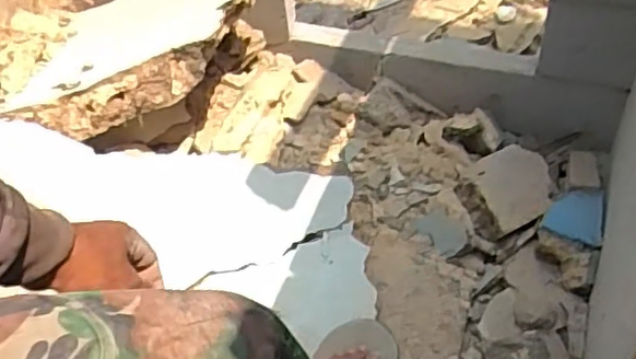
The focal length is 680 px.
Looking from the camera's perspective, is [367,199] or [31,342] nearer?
[31,342]

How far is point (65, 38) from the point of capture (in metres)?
1.645

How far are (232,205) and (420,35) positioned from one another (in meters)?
0.990

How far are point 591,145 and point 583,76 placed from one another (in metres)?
0.173

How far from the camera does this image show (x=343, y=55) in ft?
5.822

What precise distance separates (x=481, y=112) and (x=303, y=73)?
0.457m

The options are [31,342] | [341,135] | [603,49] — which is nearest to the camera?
[31,342]

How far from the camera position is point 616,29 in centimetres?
145.1

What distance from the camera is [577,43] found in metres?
1.520

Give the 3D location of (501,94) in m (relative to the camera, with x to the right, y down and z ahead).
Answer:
(0.448, -0.207, 1.667)

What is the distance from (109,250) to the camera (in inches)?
22.49

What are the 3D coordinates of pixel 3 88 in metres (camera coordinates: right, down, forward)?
(-0.657, -0.191, 1.425)

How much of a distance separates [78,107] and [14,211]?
2.929 feet

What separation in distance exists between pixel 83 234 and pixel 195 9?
1.228m

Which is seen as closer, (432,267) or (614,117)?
(432,267)

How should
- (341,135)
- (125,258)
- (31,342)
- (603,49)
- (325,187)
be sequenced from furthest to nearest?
(341,135) → (603,49) → (325,187) → (125,258) → (31,342)

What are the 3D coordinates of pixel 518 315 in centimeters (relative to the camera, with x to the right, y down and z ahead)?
(37.9, 25.7, 128.7)

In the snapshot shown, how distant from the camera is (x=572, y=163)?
1552 mm

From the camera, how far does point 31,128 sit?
1307mm

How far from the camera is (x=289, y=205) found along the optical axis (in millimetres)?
1333

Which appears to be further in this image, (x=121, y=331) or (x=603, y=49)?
(x=603, y=49)

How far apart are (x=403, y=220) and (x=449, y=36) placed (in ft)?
2.567

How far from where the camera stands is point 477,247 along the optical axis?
4.675 ft
